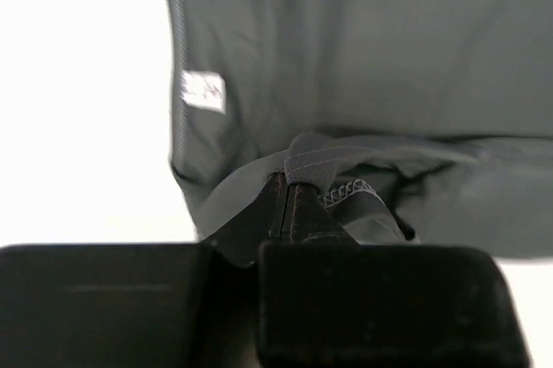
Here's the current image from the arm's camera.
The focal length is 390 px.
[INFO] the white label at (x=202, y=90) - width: 3.0 cm.
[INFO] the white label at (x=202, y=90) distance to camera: 25.5 cm.
